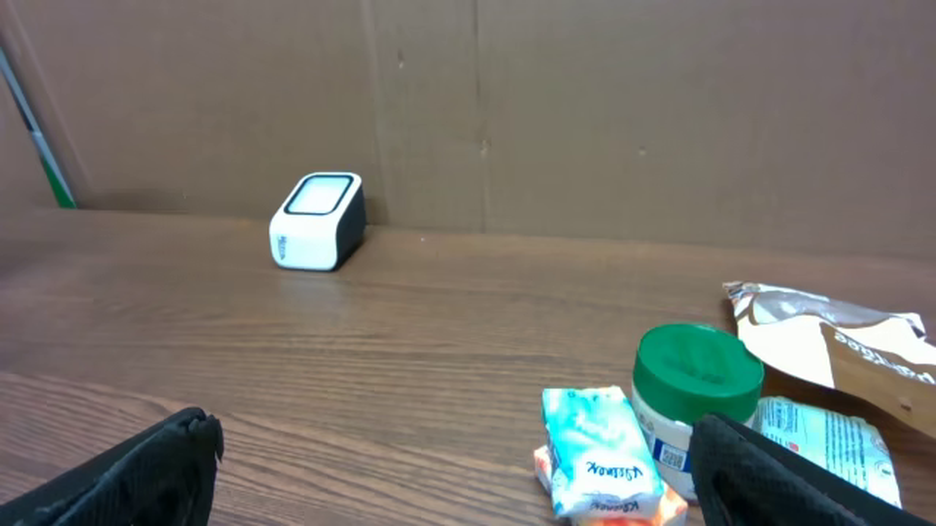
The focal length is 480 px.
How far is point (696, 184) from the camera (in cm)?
55.7
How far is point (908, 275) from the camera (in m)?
0.493
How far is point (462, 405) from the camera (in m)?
0.361
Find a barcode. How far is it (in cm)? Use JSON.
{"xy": [670, 455], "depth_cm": 26.2}
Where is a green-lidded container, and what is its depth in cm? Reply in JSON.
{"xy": [696, 370], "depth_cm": 26.1}
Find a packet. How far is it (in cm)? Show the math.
Position in the image: (606, 477)
Endpoints: (552, 458), (646, 448)
Span in the image = √((646 − 552)² + (458 − 448)²) = 95 px
Actual span ≈ 5.0 cm
Distance = focal length × actual span / span in the image = 480 × 5.0 / 95 = 25.3 cm
